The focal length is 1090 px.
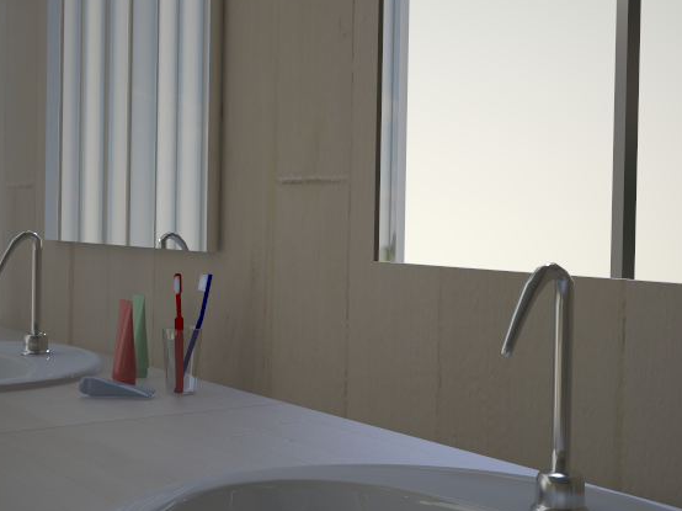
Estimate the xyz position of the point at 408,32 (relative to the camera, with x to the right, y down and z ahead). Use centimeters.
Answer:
(8, -27, 132)

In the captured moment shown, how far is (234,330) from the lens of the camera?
165 centimetres

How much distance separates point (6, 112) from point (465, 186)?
150 centimetres

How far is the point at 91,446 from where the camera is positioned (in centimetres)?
123

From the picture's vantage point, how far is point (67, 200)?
2.10 meters

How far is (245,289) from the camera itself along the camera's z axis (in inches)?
63.9

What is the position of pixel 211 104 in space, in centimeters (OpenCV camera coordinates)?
(-20, -23, 166)

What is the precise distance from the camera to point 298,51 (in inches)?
59.3

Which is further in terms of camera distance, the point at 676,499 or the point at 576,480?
the point at 676,499

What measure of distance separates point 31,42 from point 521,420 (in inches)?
61.1

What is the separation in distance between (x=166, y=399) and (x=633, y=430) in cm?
72

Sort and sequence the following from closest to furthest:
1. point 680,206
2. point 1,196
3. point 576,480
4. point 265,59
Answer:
point 576,480
point 680,206
point 265,59
point 1,196

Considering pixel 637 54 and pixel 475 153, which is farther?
pixel 475 153

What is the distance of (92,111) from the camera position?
2001mm

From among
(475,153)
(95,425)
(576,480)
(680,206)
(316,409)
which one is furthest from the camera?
(316,409)

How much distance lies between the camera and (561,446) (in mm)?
929

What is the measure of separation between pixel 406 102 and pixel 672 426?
1.70 ft

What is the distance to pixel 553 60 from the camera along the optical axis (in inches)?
44.8

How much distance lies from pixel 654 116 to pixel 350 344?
0.54 metres

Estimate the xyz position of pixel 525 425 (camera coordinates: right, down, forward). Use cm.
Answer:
(20, 18, 117)

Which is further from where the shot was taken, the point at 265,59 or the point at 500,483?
the point at 265,59

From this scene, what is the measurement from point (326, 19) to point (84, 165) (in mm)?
757

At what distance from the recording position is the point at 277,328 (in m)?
1.55
